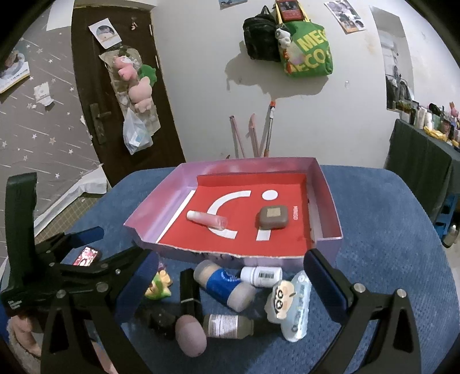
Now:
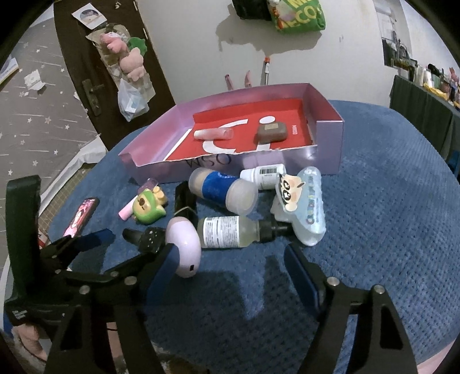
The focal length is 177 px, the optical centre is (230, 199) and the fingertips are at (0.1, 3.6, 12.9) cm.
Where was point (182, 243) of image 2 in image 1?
[191, 341]
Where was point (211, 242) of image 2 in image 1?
[214, 335]
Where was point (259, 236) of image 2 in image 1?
[253, 331]
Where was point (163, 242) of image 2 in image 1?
[173, 332]
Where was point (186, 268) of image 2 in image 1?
[194, 354]
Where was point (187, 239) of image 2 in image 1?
[195, 337]
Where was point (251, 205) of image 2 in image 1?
[248, 305]
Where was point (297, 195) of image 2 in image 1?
[288, 304]
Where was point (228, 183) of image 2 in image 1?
[230, 287]
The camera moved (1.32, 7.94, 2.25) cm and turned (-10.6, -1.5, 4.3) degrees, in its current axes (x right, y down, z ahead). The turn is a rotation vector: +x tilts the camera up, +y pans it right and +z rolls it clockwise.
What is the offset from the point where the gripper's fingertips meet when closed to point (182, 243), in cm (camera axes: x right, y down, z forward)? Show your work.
Same point in image 1: (191, 341)
Lens distortion: too large to triangulate
Estimated depth ≈ 13.4 cm
Right of the camera ≈ -3.8 cm
Down from the camera ≈ 3.5 cm
Offset = (right, down, depth) − fingertips = (-3.8, 3.5, 13.4) − (0.1, 3.6, 12.9) = (-3.9, -0.1, 0.5) cm
Would the fingertips close on that exact spot? maybe
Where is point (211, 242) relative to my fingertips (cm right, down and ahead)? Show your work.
Same point in image 1: (214, 335)
Lens distortion: too large to triangulate
Estimated depth ≈ 15.2 cm
Right of the camera = (x − centre x) × depth ÷ focal length = (211 − 230) × 15.2 ÷ 177 = -1.6 cm
Down from the camera = (y − centre y) × depth ÷ focal length = (242 − 199) × 15.2 ÷ 177 = 3.7 cm
Offset = (right, down, depth) − fingertips = (-1.6, 3.7, 15.2) − (0.1, 3.6, 12.9) = (-1.7, 0.1, 2.3) cm
Would the fingertips close on that exact spot? no
